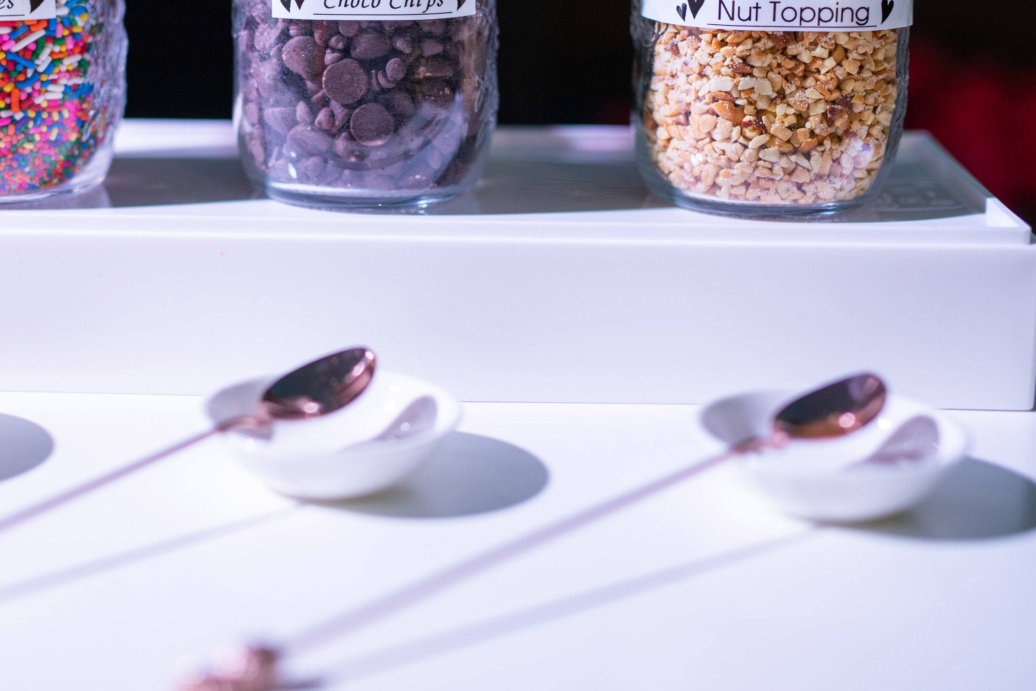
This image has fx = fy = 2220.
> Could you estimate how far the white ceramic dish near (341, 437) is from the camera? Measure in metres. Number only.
0.611
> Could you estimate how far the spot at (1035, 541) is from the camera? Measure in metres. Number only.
0.576
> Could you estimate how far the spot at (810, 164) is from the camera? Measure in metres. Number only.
0.653
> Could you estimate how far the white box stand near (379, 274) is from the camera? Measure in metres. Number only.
0.648
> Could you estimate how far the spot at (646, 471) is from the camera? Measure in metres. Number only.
0.614
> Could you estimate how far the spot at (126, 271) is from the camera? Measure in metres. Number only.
0.655
